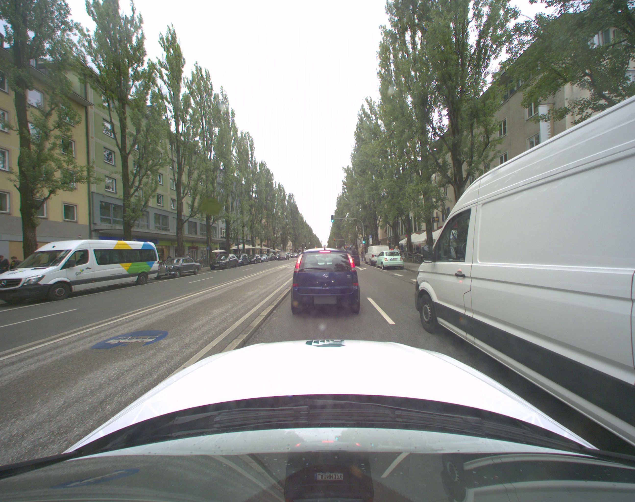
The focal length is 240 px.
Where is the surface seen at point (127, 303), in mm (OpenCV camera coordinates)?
(-6573, 1807, 8039)

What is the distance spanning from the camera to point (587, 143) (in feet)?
5.83

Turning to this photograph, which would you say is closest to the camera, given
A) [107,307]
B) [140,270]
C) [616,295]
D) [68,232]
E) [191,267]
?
[616,295]

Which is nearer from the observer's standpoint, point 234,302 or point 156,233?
point 234,302

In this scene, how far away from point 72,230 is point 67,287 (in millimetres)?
16189

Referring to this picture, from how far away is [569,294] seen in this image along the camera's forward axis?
1.79 metres

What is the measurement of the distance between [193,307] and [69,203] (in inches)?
956

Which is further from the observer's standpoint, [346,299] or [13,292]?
[13,292]

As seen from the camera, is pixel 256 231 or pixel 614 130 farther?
pixel 256 231

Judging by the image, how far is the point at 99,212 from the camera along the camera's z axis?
23327 millimetres

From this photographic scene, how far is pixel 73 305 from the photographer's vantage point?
8.32m

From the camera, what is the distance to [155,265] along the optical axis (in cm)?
1519

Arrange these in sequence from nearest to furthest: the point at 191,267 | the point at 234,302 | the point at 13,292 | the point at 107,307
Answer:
the point at 234,302
the point at 107,307
the point at 13,292
the point at 191,267

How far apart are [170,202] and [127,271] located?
2675 cm

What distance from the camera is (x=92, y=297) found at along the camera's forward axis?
9.90 metres

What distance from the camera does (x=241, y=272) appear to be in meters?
20.1

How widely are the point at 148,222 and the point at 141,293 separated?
2429 cm

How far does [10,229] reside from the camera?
1682 centimetres

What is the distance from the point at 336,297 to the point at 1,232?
82.2 ft

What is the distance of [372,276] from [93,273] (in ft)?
44.9

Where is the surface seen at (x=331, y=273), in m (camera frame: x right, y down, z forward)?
(0.23, 0.54, 5.45)

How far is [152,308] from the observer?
6386mm

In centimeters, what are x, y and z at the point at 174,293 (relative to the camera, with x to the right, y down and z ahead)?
(-614, 180, 991)
